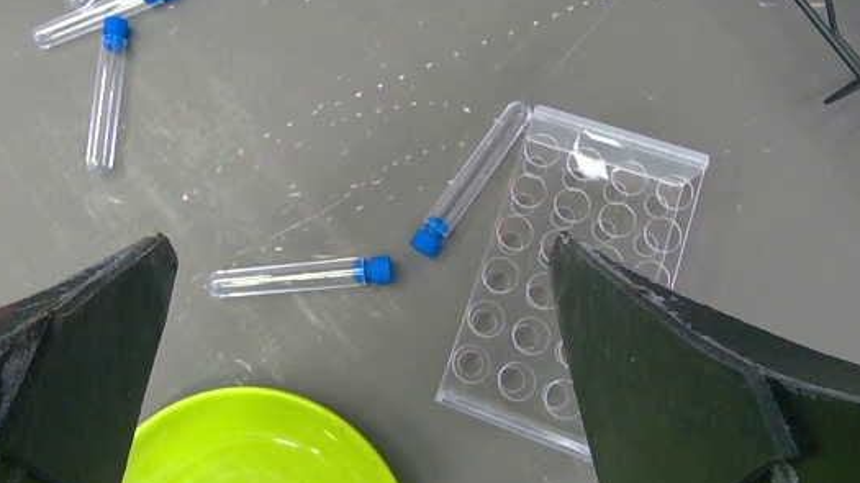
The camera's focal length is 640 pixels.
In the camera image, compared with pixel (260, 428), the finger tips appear higher.
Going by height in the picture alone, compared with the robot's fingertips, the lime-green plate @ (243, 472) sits lower.
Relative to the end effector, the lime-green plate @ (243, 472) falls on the left.
